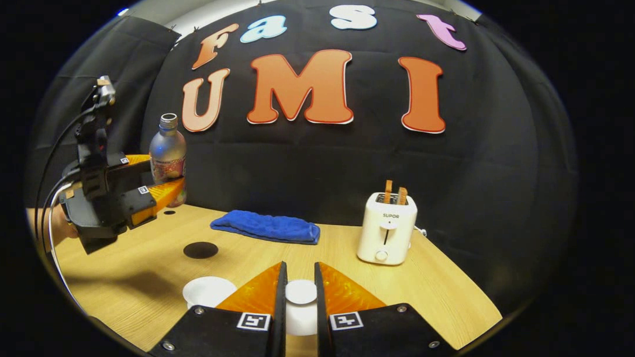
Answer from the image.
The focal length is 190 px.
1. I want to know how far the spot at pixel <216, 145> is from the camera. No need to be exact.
69 cm
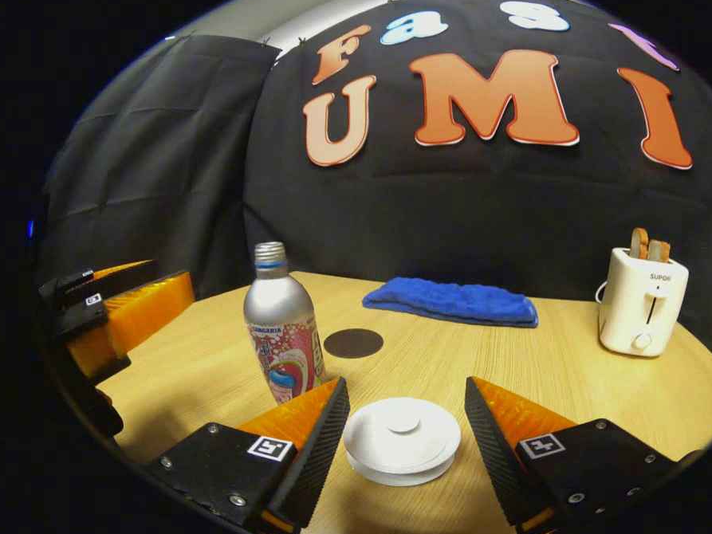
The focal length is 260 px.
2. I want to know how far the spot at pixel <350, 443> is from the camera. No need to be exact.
13 cm
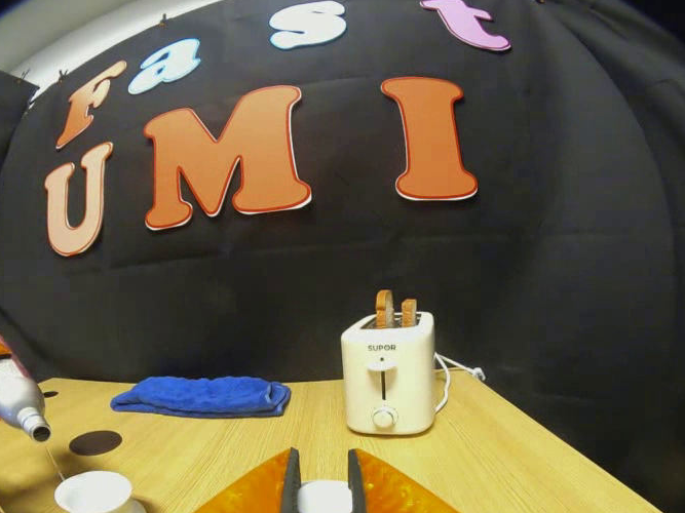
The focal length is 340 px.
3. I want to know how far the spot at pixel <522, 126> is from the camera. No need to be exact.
54 cm
